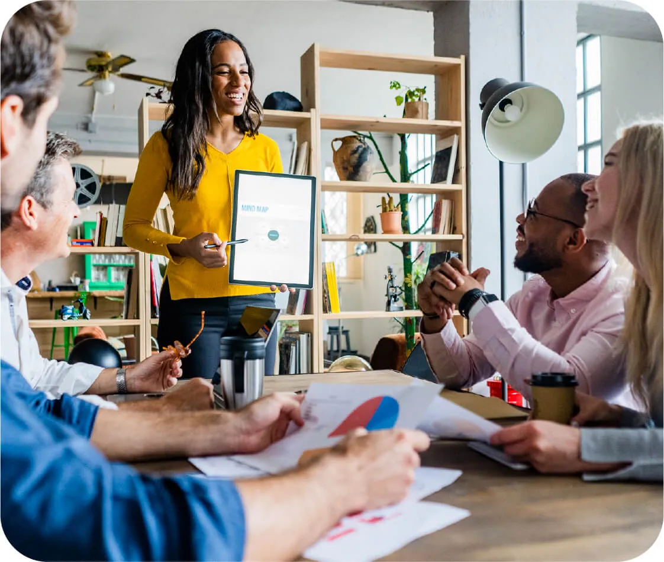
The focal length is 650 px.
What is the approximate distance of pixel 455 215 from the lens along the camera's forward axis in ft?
13.2

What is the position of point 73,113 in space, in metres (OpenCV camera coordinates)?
(-3.46, -2.24, 8.77)

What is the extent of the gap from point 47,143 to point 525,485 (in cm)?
112

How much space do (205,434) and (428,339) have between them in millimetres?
928

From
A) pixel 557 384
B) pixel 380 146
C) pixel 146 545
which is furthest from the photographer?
pixel 380 146

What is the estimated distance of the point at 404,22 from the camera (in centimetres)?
551

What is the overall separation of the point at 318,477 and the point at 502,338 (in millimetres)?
849

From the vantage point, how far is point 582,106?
5859 millimetres

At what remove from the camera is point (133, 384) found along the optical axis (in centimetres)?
151

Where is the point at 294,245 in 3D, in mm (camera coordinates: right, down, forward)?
(-141, -133, 2453)

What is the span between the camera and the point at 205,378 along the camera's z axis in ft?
6.78

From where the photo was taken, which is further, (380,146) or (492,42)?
(380,146)

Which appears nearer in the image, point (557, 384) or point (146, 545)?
point (146, 545)

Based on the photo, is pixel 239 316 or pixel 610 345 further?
pixel 239 316

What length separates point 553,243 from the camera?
5.61ft

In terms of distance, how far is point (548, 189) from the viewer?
1.77m

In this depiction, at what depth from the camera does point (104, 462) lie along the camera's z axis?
0.62 m

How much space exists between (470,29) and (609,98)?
7.11 ft

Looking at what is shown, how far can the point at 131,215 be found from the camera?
89.4 inches

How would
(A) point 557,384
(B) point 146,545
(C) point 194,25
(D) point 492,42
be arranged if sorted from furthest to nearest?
(C) point 194,25 → (D) point 492,42 → (A) point 557,384 → (B) point 146,545

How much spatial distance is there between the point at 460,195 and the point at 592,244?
2342 mm

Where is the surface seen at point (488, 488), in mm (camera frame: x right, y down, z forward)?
(204, 271, 852)

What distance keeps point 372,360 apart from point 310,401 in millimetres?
3463
